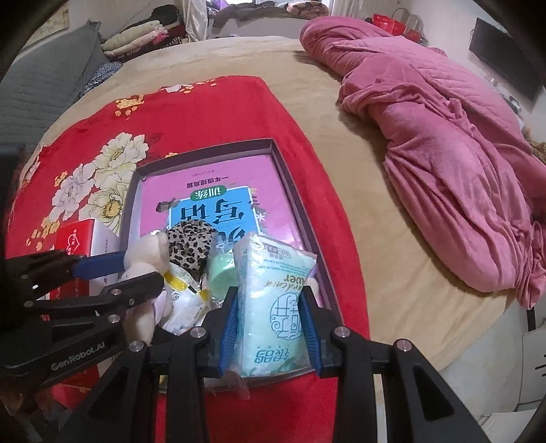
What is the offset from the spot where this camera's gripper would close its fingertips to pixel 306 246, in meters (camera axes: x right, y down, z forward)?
(0.040, -0.027, 0.111)

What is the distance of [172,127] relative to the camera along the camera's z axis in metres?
0.36

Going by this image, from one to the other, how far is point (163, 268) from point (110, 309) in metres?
0.07

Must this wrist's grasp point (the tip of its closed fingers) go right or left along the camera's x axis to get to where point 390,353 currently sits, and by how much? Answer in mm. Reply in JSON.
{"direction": "right", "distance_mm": 47}

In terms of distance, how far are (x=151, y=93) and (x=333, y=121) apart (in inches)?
20.16

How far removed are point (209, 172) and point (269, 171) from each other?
8.9cm

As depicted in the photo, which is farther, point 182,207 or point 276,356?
point 182,207

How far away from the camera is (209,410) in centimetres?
15.4

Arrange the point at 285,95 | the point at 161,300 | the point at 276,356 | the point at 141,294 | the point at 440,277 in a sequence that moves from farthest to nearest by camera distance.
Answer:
the point at 285,95 → the point at 440,277 → the point at 161,300 → the point at 141,294 → the point at 276,356

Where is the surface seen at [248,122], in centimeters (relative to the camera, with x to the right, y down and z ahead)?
(-4.3, -22.6, 36.4)

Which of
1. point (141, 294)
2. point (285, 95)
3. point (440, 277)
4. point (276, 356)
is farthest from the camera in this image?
point (285, 95)

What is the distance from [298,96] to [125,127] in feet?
1.47

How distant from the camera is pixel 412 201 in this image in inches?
10.21

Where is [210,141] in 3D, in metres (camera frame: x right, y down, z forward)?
(-0.110, -0.173, 0.337)

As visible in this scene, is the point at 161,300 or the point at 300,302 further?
the point at 161,300

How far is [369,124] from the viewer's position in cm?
39.8

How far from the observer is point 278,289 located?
103mm

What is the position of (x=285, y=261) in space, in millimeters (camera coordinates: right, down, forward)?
(7, 12, 111)

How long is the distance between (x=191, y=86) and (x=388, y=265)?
62.5 centimetres

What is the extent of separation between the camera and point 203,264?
19.4cm

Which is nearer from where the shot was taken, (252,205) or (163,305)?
(163,305)

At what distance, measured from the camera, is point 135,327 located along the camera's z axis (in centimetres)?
11.4

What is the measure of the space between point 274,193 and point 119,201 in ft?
0.81

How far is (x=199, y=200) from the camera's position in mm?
271

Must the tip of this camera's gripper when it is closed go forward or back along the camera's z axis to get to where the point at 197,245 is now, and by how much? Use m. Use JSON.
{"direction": "forward", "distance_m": 0.069}

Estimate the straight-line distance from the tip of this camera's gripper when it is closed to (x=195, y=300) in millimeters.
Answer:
80

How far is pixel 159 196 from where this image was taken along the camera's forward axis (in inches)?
10.71
